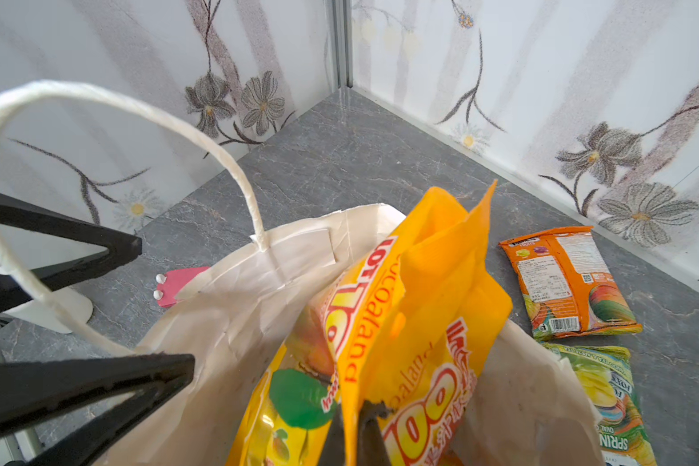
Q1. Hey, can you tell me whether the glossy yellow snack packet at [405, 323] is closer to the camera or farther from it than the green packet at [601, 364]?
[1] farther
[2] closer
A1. 2

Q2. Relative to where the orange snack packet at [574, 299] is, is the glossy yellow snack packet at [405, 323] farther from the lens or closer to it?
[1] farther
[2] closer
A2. 2

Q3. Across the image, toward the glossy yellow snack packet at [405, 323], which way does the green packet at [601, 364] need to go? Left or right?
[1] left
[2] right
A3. 1

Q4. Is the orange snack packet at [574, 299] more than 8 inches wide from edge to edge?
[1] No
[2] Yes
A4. 1

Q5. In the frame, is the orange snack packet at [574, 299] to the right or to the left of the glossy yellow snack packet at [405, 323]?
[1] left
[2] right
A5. 2

